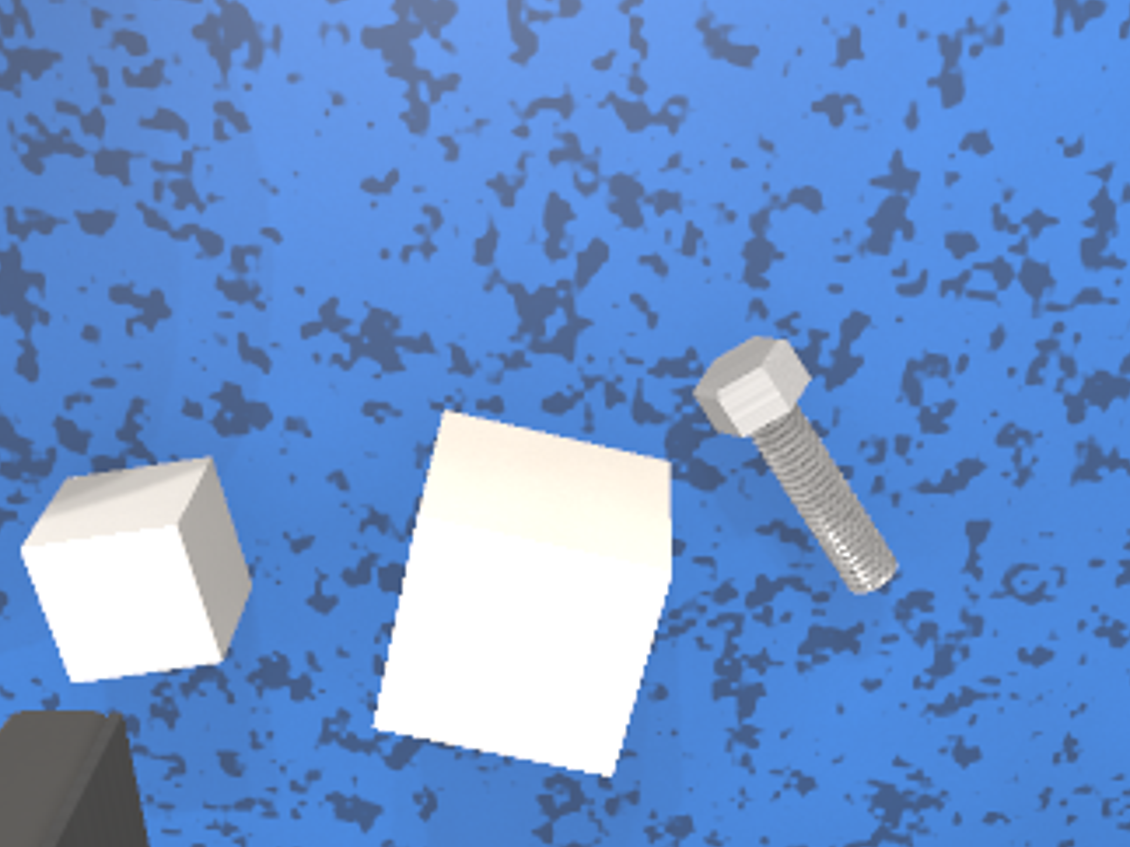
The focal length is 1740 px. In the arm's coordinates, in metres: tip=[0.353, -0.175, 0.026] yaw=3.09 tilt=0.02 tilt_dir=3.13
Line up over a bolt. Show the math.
Bolt: at (795, 453)
Where the gripper would land: (746, 298)
Gap right in the picture ≈ 0.006 m
Gap up in the picture ≈ -0.018 m
Picture right, in the arm's axes = (cos(yaw), sin(yaw)) = (cos(3.09), sin(3.09)) = (-0.999, 0.052)
Picture up, in the arm's axes = (-sin(yaw), cos(yaw)) = (-0.052, -0.999)
Move = gap right × picture right + gap up × picture up = 0.006 × (-0.999, 0.052) + (-0.018) × (-0.052, -0.999) = (-0.005, 0.018) m
Goal = tip + move = (0.353, -0.175) + (-0.005, 0.018) = (0.348, -0.157) m
Distance to move = √((-0.005)² + 0.018²) = 0.019 m
Lined up to begin with (within 0.02 m)? 0.019 < 0.02, so yes
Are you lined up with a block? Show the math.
Block: at (138, 568)
Where the gripper would land: (746, 298)
Gap right in the picture ≈ -0.080 m
Gap up in the picture ≈ -0.028 m
Picture right, in the arm's axes = (cos(yaw), sin(yaw)) = (cos(3.09), sin(3.09)) = (-0.999, 0.052)
Picture up, in the arm's axes = (-sin(yaw), cos(yaw)) = (-0.052, -0.999)
Move = gap right × picture right + gap up × picture up = -0.080 × (-0.999, 0.052) + (-0.028) × (-0.052, -0.999) = (0.081, 0.024) m
Goal = tip + move = (0.353, -0.175) + (0.081, 0.024) = (0.434, -0.151) m
Distance to move = √(0.081² + 0.024²) = 0.084 m
Lined up (within 0.02 m)? 0.084 ≥ 0.02, so no
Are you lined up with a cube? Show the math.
Cube: at (530, 596)
Where the gripper would land: (746, 298)
Gap right in the picture ≈ -0.029 m
Gap up in the picture ≈ -0.027 m
Picture right, in the arm's axes = (cos(yaw), sin(yaw)) = (cos(3.09), sin(3.09)) = (-0.999, 0.052)
Picture up, in the arm's axes = (-sin(yaw), cos(yaw)) = (-0.052, -0.999)
Move = gap right × picture right + gap up × picture up = -0.029 × (-0.999, 0.052) + (-0.027) × (-0.052, -0.999) = (0.030, 0.025) m
Goal = tip + move = (0.353, -0.175) + (0.030, 0.025) = (0.383, -0.150) m
Distance to move = √(0.030² + 0.025²) = 0.039 m
Lined up (within 0.02 m)? 0.039 ≥ 0.02, so no
